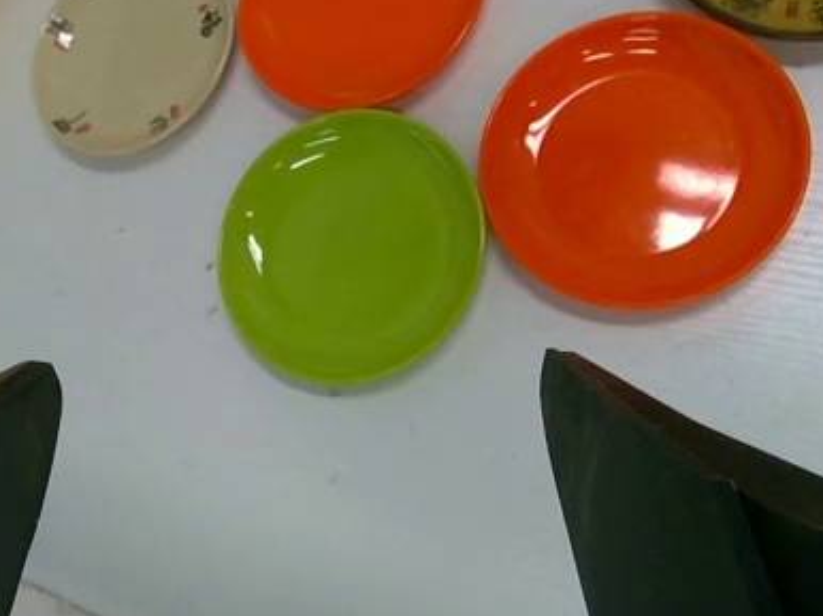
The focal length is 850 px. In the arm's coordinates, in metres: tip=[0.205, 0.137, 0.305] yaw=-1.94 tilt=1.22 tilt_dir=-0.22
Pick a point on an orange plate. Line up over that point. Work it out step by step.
Orange plate: pixel (649, 143)
Where the gripper would land: (537, 478)
Offset right in the image ≈ 0.069 m
Offset up in the image ≈ 0.155 m
Image right, in the arm's axes = (cos(yaw), sin(yaw)) = (cos(-1.94), sin(-1.94)) = (-0.361, -0.933)
Image up, in the arm's axes = (-sin(yaw), cos(yaw)) = (0.933, -0.361)
Move = offset right × image right + offset up × image up = 0.069 × (-0.361, -0.933) + 0.155 × (0.933, -0.361) = (0.120, -0.120) m
Goal = tip + move = (0.205, 0.137) + (0.120, -0.120) = (0.325, 0.017) m
Distance to move = √(0.120² + (-0.120)²) = 0.170 m
Already lined up (within 0.02 m)? 0.170 ≥ 0.02, so no
